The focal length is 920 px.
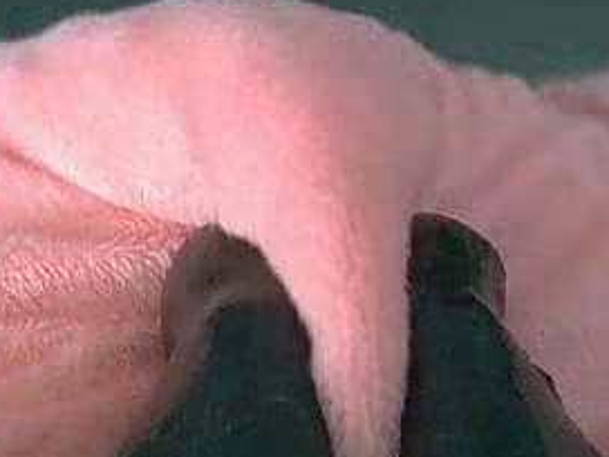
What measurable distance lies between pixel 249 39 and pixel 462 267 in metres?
0.039

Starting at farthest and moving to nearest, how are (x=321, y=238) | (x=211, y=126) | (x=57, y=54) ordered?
1. (x=57, y=54)
2. (x=211, y=126)
3. (x=321, y=238)

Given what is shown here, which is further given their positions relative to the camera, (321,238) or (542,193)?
(542,193)

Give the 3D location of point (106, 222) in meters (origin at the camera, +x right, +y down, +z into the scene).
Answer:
(-0.024, -0.001, 0.108)

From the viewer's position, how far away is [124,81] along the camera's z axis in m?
0.111

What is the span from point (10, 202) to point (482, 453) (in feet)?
0.237

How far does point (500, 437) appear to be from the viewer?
6.2 centimetres

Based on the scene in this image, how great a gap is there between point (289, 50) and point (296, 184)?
2.1 centimetres

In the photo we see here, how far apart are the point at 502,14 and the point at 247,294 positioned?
0.490 m

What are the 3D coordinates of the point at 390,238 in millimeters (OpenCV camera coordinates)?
(7, 1, 79)

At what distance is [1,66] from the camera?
0.124 metres

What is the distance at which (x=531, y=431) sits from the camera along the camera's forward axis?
0.207ft

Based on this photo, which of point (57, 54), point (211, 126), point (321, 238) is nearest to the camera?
point (321, 238)

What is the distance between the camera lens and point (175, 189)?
0.103 metres

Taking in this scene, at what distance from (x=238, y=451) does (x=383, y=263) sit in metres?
0.022

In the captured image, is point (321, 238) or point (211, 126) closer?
point (321, 238)

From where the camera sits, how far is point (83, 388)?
9.3 cm

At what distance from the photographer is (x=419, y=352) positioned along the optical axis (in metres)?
0.070

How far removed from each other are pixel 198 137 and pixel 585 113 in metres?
0.070

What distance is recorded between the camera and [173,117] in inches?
4.11

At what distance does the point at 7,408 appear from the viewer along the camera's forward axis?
9.0 centimetres

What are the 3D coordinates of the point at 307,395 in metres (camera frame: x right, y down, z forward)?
(0.000, 0.012, 0.067)
